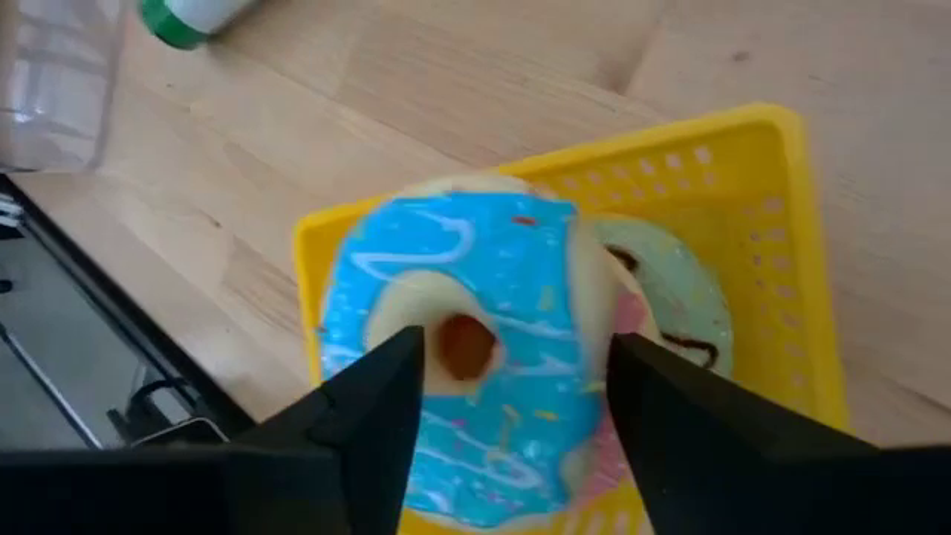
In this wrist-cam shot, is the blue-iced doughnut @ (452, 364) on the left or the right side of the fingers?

Left, I think.

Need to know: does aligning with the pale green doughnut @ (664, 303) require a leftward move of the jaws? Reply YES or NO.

NO.

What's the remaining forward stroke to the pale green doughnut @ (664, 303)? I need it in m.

About 0.027 metres.

